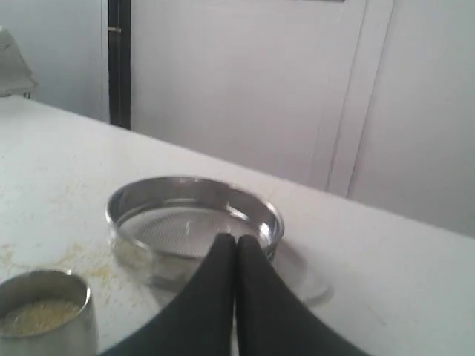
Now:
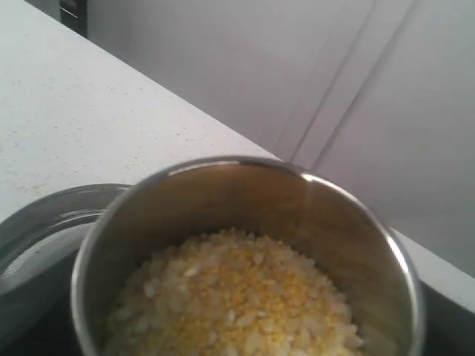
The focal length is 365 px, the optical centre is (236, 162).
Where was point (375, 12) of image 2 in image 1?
[353, 103]
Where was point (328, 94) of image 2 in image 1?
[334, 172]
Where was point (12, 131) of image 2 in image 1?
[110, 175]
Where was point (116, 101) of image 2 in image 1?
[175, 162]
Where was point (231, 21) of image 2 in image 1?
[248, 130]
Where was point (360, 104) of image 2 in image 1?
[361, 175]
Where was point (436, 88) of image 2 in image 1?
[417, 150]
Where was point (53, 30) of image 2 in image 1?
[126, 133]
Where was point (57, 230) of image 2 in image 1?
[150, 210]
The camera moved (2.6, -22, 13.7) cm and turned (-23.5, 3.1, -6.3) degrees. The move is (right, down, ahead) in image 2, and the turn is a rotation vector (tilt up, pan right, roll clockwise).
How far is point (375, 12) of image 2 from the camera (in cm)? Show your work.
In image 1: (353, 103)
Lens distortion: small
Without the rotation = (353, 103) rotated by (23.5, -3.1, 6.3) degrees = (364, -54)
Shift in y = -54 − 12 = -66 px
Pixels from centre = -54 − 162 = -216 px
Depth = (focal length × move down − pixels from centre × move ahead) ÷ shift = (365 × (-22) − (-216) × 13.7) ÷ (-66) = (-8030 − (-2959.2)) ÷ (-66) = -5070.8 ÷ (-66) = 76.8 cm
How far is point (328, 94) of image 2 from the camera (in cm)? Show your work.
In image 1: (334, 172)
Lens distortion: small
Without the rotation = (334, 172) rotated by (23.5, -3.1, 6.3) degrees = (326, 27)
Shift in y = 27 − 94 = -67 px
Pixels from centre = 27 − 162 = -135 px
Depth = (focal length × move down − pixels from centre × move ahead) ÷ shift = (365 × (-22) − (-135) × 13.7) ÷ (-67) = (-8030 − (-1849.5)) ÷ (-67) = -6180.5 ÷ (-67) = 92.2 cm
